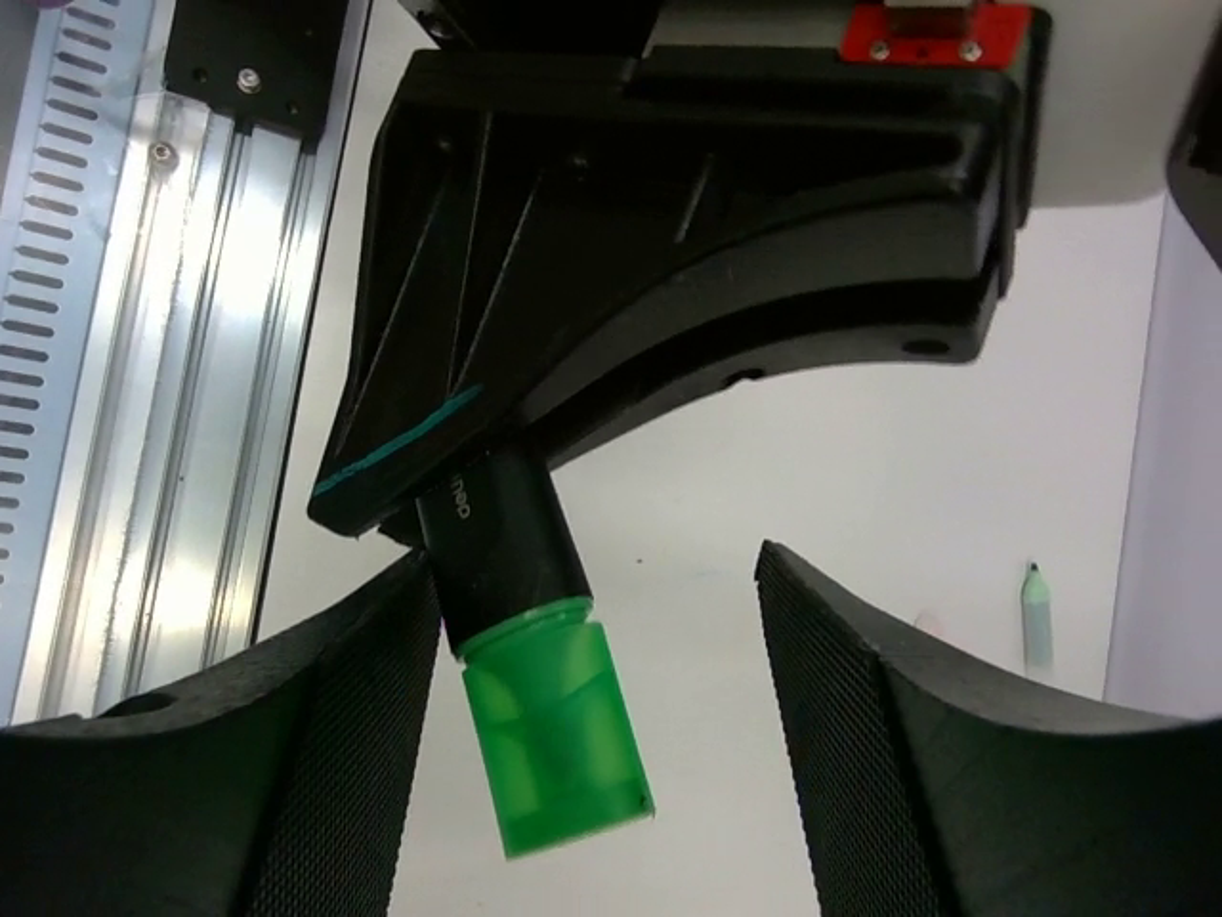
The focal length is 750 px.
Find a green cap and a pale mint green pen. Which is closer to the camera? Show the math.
Green cap: pixel (562, 759), depth ≈ 11.2 cm
Pale mint green pen: pixel (1037, 597), depth ≈ 61.0 cm
Depths: 11.2 < 61.0
Closer: green cap
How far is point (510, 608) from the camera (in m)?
0.120
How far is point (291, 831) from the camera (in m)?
0.079
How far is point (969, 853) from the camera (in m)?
0.065
